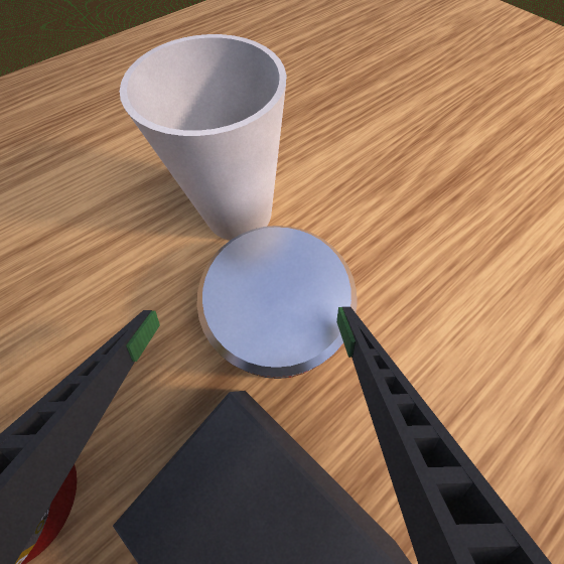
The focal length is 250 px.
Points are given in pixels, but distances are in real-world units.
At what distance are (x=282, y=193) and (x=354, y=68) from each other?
18.3 cm

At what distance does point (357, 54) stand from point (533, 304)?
0.296 m

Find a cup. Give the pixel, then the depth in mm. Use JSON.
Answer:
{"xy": [206, 100], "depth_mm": 142}

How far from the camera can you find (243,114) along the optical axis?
14.8 centimetres

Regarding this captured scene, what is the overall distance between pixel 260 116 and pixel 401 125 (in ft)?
0.630

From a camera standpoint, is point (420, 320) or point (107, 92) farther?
point (107, 92)

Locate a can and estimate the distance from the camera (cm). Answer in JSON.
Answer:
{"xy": [275, 301], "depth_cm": 12.7}

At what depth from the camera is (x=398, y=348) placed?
0.497 ft

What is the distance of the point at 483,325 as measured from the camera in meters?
0.157

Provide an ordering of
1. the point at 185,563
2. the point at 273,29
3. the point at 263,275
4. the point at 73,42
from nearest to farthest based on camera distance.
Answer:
the point at 185,563 → the point at 263,275 → the point at 273,29 → the point at 73,42

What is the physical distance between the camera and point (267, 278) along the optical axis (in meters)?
0.132

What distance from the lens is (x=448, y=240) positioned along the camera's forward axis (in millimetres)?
181

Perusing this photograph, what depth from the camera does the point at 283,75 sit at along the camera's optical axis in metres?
0.108

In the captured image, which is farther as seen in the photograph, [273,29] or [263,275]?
[273,29]

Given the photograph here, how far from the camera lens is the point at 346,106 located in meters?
0.239

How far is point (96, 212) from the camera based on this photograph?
19.3cm

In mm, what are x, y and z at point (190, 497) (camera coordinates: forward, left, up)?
(86, 31, -74)

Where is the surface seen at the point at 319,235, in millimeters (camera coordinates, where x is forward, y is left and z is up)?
(183, -28, 34)

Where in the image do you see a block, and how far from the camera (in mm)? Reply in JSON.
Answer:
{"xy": [249, 502], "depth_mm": 86}

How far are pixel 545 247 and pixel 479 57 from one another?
0.774 feet
